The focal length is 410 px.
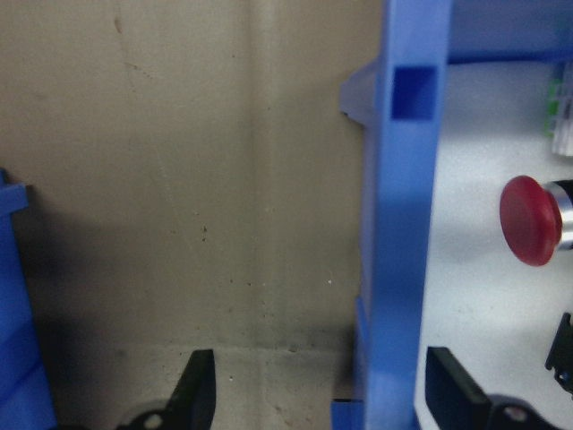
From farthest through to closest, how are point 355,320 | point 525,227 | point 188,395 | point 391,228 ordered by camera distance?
point 355,320
point 525,227
point 188,395
point 391,228

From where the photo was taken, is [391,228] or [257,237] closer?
[391,228]

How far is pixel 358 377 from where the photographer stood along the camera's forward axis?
244 mm

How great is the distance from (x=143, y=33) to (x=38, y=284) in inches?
6.23

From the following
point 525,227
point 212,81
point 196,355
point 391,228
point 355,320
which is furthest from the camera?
point 355,320

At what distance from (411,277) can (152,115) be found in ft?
0.547

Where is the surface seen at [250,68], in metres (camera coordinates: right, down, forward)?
(-0.020, -0.073, 0.207)

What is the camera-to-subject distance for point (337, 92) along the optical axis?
20.8 centimetres

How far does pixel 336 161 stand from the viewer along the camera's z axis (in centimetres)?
21.7

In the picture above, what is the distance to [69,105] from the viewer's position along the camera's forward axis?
0.217m

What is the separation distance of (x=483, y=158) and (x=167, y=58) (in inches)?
6.40

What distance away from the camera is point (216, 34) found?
0.667 ft

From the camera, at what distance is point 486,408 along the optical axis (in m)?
0.111

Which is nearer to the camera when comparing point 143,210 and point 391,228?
point 391,228

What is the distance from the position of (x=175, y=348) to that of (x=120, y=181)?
0.106m

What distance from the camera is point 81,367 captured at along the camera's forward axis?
26.1 cm

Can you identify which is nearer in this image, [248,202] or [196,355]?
[196,355]

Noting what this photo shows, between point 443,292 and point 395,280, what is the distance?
131 millimetres

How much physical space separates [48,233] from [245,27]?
0.523 feet

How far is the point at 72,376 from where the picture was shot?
26.4cm

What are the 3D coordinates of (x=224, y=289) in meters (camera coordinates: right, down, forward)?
(-0.038, 0.044, 0.241)

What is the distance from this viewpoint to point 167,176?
22.4 cm

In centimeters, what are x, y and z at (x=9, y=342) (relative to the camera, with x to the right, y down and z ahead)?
(-15.7, 7.2, 23.1)
